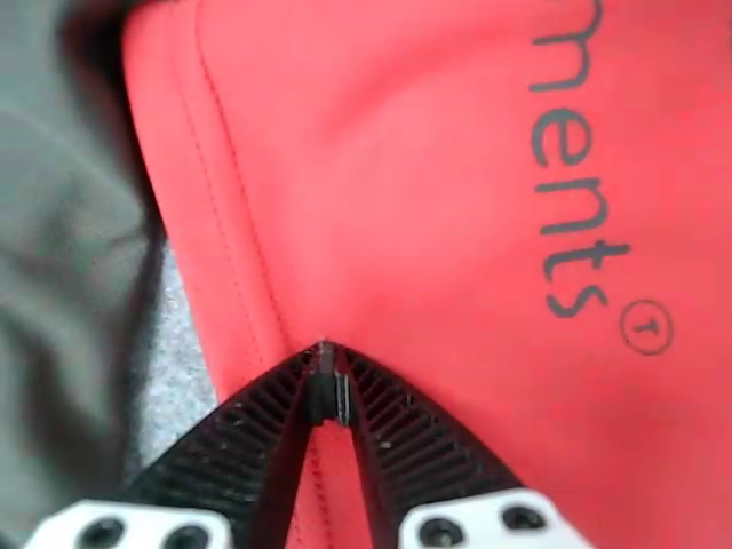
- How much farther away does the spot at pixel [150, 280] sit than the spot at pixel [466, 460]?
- Around 33 millimetres.
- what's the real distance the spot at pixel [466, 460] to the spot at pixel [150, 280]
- Around 79 millimetres.
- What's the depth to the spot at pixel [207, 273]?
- Around 112 millimetres.
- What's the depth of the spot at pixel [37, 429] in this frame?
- Around 111 millimetres.
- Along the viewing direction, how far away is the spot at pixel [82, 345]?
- Around 113 millimetres.
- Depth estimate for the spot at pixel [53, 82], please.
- Around 94 millimetres.
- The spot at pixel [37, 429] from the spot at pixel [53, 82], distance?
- Around 71 millimetres.
